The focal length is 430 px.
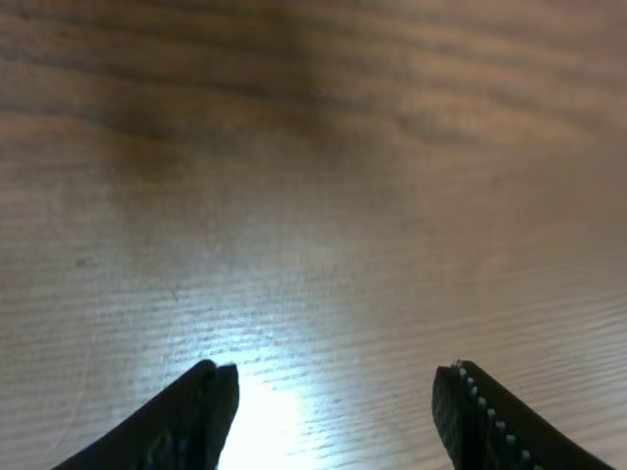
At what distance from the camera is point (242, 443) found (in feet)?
0.57

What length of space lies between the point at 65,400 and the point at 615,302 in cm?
25.7

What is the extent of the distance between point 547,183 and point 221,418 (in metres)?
0.17

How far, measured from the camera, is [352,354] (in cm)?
18.0

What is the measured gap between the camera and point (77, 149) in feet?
0.46

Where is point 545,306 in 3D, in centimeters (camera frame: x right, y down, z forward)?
(11.5, 3.5, 20.3)

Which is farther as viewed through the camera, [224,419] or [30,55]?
[30,55]

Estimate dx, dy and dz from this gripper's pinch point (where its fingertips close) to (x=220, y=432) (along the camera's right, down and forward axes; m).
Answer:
(-0.025, 0.011, 0.001)

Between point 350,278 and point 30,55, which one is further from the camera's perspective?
point 350,278

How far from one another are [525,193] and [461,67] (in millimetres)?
65

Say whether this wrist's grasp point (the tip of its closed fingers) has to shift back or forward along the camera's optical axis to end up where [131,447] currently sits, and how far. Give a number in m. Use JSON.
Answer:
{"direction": "back", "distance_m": 0.034}

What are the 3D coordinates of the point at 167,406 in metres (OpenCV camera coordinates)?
(-0.025, 0.029, 0.073)

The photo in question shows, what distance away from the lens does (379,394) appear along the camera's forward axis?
0.19 m

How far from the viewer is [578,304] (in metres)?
0.21

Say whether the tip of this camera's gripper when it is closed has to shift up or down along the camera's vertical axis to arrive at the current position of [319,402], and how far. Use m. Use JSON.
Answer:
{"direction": "down", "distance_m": 0.037}

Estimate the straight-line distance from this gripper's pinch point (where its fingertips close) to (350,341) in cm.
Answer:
8.5

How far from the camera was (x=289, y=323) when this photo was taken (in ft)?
0.56

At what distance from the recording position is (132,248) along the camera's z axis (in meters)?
0.15

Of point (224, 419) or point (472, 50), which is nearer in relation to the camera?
point (224, 419)

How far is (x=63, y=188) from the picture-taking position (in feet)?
0.47

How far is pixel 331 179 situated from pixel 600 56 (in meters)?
0.14

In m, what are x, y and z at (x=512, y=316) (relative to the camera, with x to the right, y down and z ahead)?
(0.096, 0.039, 0.199)

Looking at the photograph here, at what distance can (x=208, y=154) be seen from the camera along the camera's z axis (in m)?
0.15

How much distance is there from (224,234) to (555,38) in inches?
6.50

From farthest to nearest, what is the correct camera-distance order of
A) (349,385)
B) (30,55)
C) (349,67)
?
(349,385) > (349,67) > (30,55)

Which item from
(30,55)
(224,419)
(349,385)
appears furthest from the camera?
(349,385)

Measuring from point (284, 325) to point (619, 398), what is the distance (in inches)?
8.00
